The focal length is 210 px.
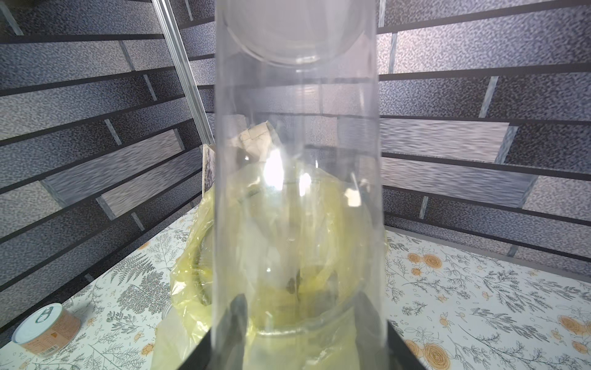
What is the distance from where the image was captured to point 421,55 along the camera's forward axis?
1.410 ft

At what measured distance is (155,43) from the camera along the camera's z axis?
65.3 centimetres

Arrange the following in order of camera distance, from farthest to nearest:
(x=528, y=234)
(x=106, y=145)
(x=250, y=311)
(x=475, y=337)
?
(x=106, y=145), (x=528, y=234), (x=475, y=337), (x=250, y=311)

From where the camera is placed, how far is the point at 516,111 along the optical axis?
0.402 metres

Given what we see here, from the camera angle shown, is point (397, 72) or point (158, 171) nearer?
point (397, 72)

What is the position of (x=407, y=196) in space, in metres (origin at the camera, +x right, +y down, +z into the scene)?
(0.312, 0.025, 0.590)

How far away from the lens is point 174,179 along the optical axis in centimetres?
79.4

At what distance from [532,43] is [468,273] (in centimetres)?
43.8

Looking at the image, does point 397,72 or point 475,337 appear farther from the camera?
point 397,72

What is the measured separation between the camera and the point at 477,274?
47.9 centimetres

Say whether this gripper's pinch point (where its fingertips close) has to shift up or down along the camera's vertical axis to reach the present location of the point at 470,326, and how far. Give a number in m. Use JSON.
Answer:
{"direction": "down", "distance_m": 0.200}

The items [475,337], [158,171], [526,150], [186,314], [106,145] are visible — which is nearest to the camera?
[186,314]

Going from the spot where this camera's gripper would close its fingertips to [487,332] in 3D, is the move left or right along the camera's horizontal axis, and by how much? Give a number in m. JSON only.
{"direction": "right", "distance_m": 0.354}

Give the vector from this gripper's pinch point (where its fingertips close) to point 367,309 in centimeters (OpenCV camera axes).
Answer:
(3.0, 0.0, -0.3)

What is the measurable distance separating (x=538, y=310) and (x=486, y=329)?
11.9 centimetres

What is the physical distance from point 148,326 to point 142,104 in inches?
23.17

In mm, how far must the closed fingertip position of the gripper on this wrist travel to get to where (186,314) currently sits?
157

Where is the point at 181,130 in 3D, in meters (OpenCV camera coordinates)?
(-0.441, -0.197, 0.781)

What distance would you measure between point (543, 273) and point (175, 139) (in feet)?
3.621

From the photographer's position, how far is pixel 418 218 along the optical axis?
0.605 m

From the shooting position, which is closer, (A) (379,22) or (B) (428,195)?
(A) (379,22)

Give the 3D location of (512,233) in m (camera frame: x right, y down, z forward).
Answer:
(0.522, 0.106, 0.502)

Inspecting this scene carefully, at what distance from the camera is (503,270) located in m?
0.476

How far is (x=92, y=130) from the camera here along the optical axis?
0.565 meters

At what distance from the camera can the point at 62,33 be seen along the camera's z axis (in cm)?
48.5

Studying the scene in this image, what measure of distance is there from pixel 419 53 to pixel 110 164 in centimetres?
85.5

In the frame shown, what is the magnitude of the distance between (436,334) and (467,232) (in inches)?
11.52
